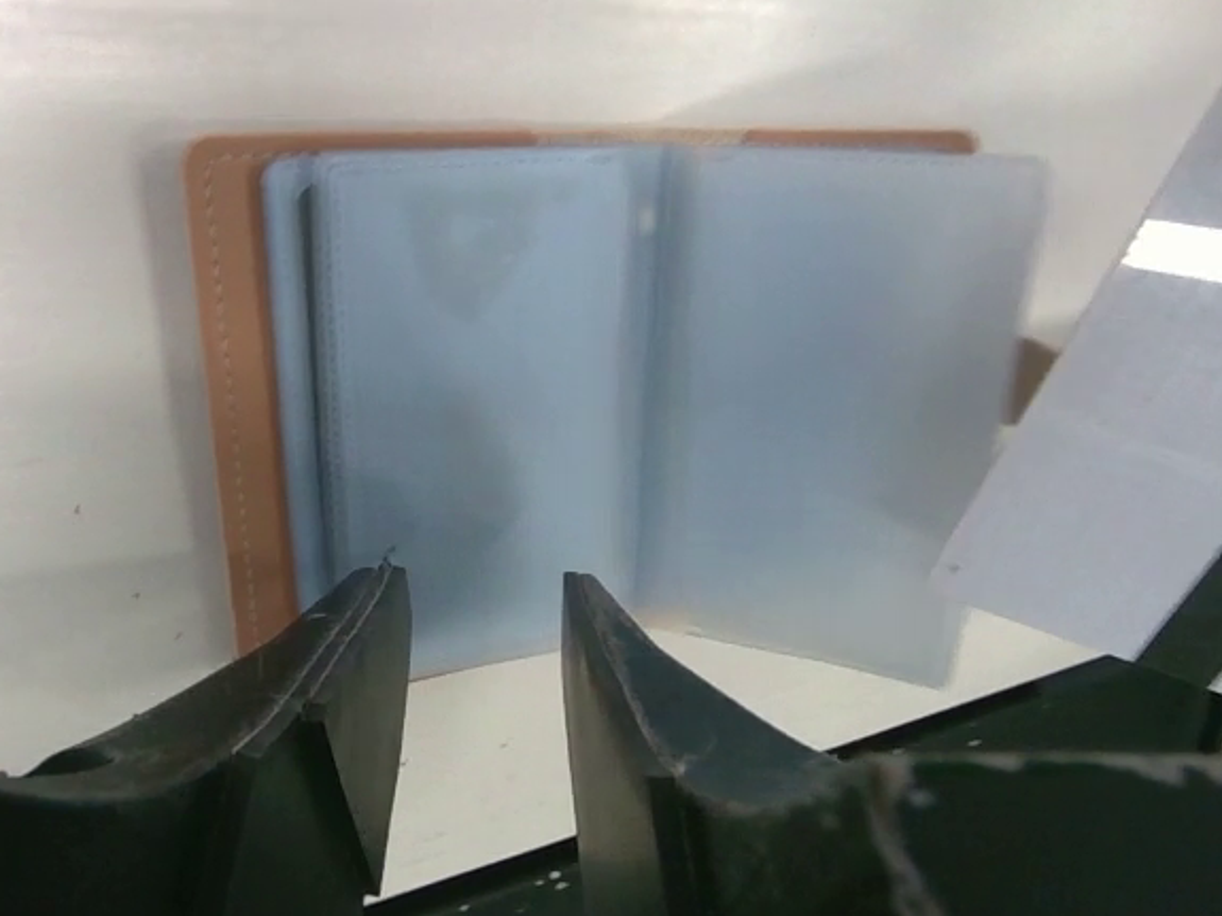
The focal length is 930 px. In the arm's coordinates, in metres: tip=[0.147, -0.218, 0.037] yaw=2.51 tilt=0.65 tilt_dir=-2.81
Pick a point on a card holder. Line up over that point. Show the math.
Card holder: pixel (553, 432)
Where the gripper would land: (432, 528)
Gap right in the picture ~ 0.025 m
Gap up in the picture ~ 0.015 m
Picture right, in the arm's axes = (cos(yaw), sin(yaw)) = (cos(2.51), sin(2.51)) = (-0.807, 0.590)
Picture up, in the arm's axes = (-sin(yaw), cos(yaw)) = (-0.590, -0.807)
Move = gap right * picture right + gap up * picture up = 0.025 * (-0.807, 0.590) + 0.015 * (-0.590, -0.807) = (-0.029, 0.003) m
Target = tip + move = (0.147, -0.218) + (-0.029, 0.003) = (0.118, -0.215) m
Length of the move = sqrt((-0.029)**2 + 0.003**2) = 0.029 m
Already lined up (within 0.02 m)? 0.029 >= 0.02, so no
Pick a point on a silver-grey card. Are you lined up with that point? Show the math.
Silver-grey card: pixel (1169, 432)
Where the gripper would land: (432, 528)
Gap right in the picture ~ 0.089 m
Gap up in the picture ~ 0.029 m
Picture right, in the arm's axes = (cos(yaw), sin(yaw)) = (cos(2.51), sin(2.51)) = (-0.807, 0.590)
Picture up, in the arm's axes = (-sin(yaw), cos(yaw)) = (-0.590, -0.807)
Move = gap right * picture right + gap up * picture up = 0.089 * (-0.807, 0.590) + 0.029 * (-0.590, -0.807) = (-0.089, 0.029) m
Target = tip + move = (0.147, -0.218) + (-0.089, 0.029) = (0.058, -0.189) m
Length of the move = sqrt((-0.089)**2 + 0.029**2) = 0.094 m
Lined up (within 0.02 m)? 0.094 >= 0.02, so no
